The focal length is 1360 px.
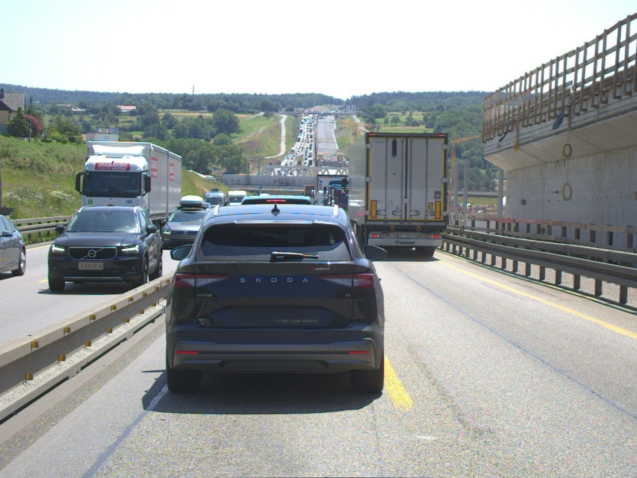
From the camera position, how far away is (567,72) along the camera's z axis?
1721 inches

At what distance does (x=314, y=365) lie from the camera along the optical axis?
10.3 meters

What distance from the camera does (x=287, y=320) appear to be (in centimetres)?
1038

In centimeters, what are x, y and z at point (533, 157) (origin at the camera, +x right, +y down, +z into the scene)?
(873, -329, 5533)

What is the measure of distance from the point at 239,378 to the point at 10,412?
176 centimetres

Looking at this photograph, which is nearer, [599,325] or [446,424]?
[446,424]

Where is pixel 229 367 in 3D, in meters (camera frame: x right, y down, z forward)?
(-0.67, 0.96, 10.30)

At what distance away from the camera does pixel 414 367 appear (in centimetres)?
1378

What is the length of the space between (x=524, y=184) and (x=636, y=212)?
71.4 ft

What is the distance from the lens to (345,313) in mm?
10478

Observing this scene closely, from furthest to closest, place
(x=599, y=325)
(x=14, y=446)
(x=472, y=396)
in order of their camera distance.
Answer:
(x=599, y=325) → (x=472, y=396) → (x=14, y=446)

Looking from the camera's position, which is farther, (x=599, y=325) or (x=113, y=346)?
(x=599, y=325)

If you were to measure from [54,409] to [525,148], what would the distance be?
4454 cm

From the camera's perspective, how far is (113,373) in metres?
13.0

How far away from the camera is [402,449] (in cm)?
889

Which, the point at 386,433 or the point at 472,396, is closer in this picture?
the point at 386,433

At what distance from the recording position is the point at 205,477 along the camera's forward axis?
26.0 ft

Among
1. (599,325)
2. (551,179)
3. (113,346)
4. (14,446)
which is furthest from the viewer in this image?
(551,179)

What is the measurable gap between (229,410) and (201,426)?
2.33ft

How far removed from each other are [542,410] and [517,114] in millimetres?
45384

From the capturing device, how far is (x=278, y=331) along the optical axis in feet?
34.0

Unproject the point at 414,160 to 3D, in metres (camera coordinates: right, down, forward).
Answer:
(3.03, -2.44, 42.83)

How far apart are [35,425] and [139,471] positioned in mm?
1953
